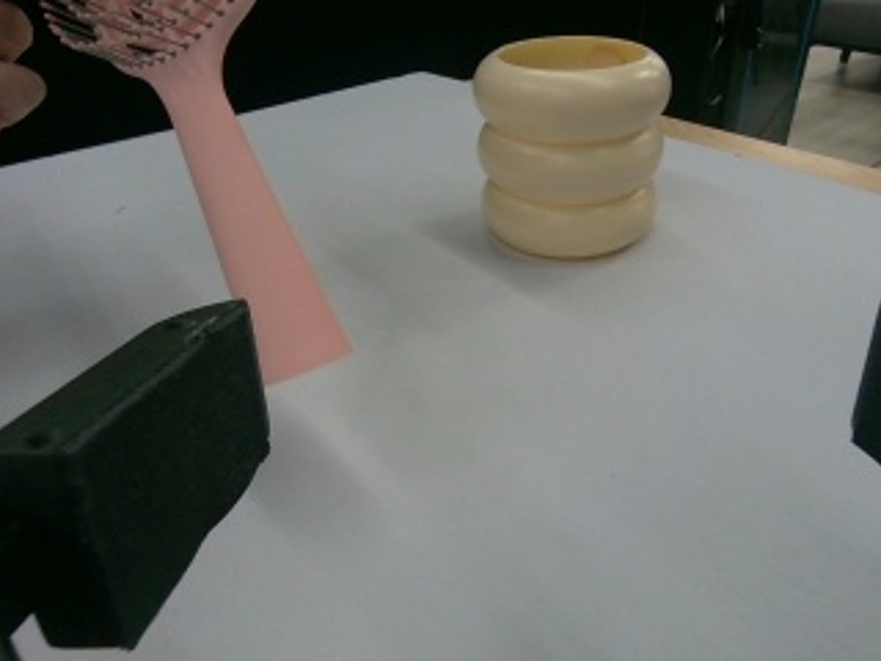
**Question:** After rotating this photo by 360 degrees, is the cup to the right or left of the hairbrush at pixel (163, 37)? Answer in JSON.
**Answer:** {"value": "right"}

**Question:** To bring the camera into contact with one of the hairbrush or the cup, which needs less travel? Answer in JSON.
**Answer:** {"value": "the hairbrush"}

**Question:** Suppose a tracker confused the two and placed the hairbrush at the cup's location. In the image, is its error toward the left or right? Answer in JSON.
**Answer:** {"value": "right"}

**Question:** Is the claim 'the cup is nearer the camera than the hairbrush' true? Answer in JSON.
**Answer:** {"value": "no"}

